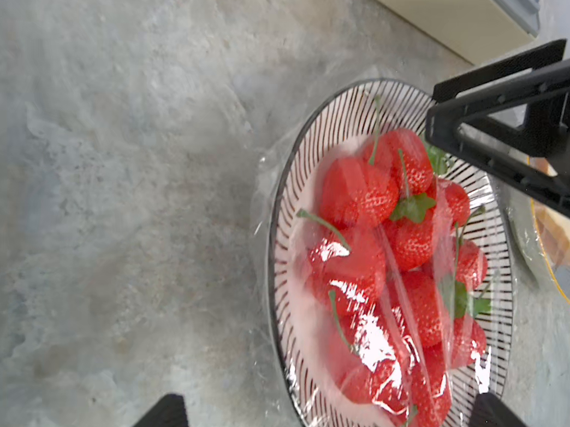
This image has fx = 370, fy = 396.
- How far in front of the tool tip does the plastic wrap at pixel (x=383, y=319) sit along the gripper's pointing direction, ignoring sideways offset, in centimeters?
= 6.7
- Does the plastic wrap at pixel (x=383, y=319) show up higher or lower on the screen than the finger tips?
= higher
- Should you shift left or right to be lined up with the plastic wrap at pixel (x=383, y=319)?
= right
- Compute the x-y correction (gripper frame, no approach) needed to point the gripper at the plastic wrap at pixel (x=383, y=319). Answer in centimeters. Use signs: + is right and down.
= [2.4, 3.7]
